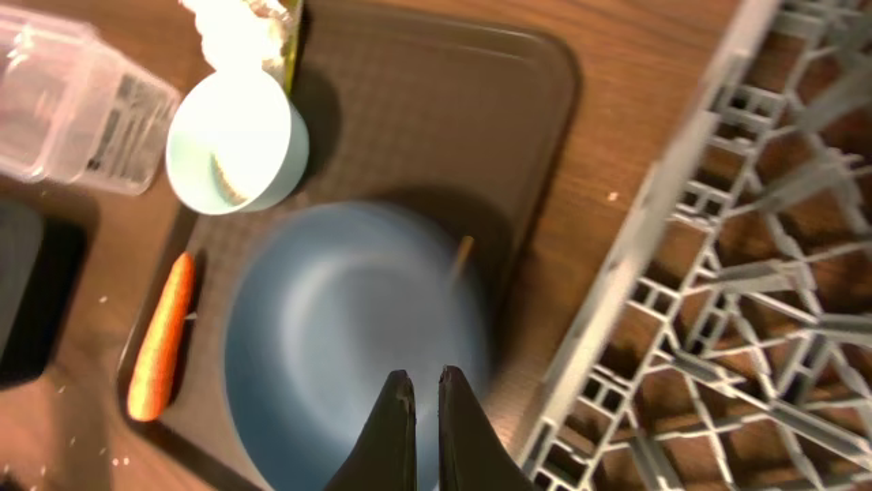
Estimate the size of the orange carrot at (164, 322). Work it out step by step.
Physical size ≈ 13.7 cm
Edge pixels: (143, 420), (179, 257)
Size in pixels = √((179 - 143)² + (420 - 257)²) = 167 px
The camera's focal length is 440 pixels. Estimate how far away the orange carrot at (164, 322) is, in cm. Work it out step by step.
Depth = focal length × physical size / size in pixels = 440 × 13.7 / 167 = 36.1 cm
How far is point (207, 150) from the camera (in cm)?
38.7
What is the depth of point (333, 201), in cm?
36.2
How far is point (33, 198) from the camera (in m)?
0.482
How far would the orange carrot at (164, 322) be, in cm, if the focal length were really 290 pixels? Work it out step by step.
Depth = focal length × physical size / size in pixels = 290 × 13.7 / 167 = 23.8 cm
